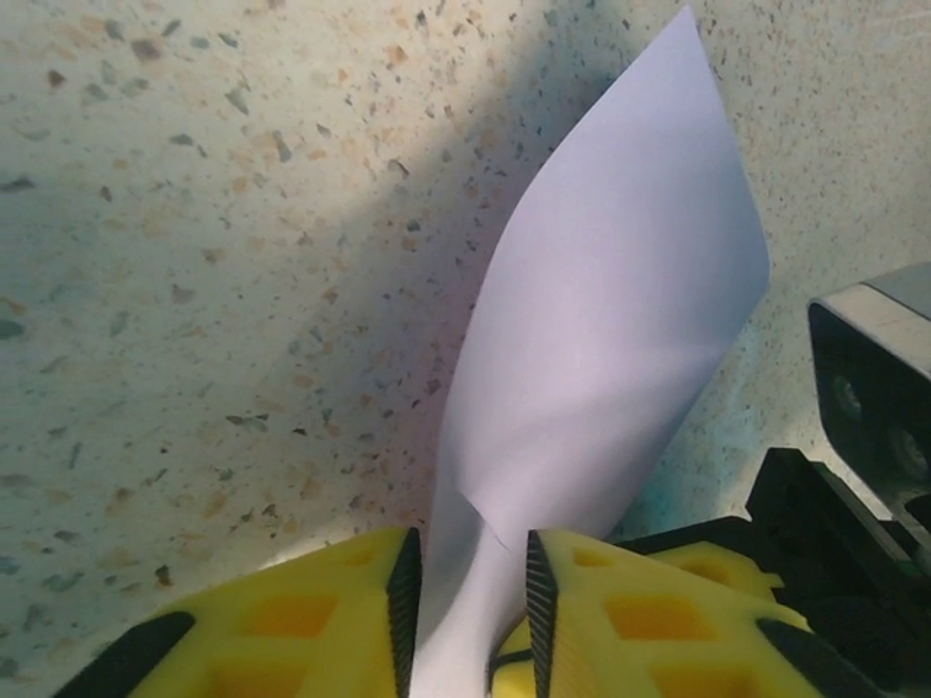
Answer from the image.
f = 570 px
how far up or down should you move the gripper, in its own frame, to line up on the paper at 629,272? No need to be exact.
3 centimeters up.
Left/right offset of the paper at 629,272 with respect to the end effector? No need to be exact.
4 centimeters right.
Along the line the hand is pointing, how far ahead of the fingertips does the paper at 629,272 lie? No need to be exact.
6 centimeters.
